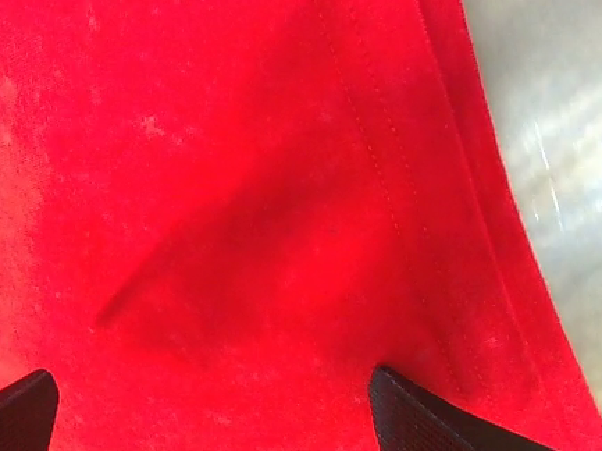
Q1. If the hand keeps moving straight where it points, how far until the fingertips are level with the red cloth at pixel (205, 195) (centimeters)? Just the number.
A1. 2.6

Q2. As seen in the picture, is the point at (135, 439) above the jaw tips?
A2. no

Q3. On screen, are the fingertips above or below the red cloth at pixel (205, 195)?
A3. below

